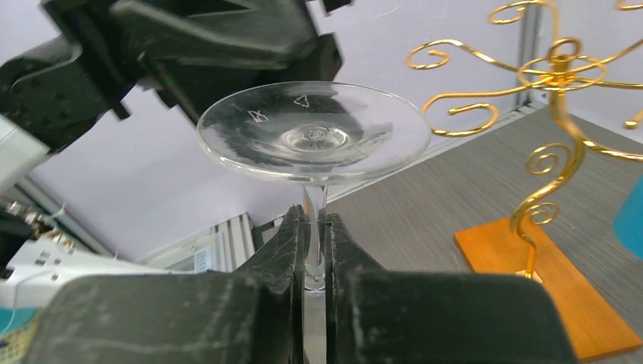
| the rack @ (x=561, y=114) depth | 11.0 in |
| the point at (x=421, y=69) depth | 27.1 in |
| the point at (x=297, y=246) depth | 3.9 in |
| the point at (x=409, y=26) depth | 24.7 in |
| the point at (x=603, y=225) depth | 19.1 in |
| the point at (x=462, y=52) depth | 27.4 in |
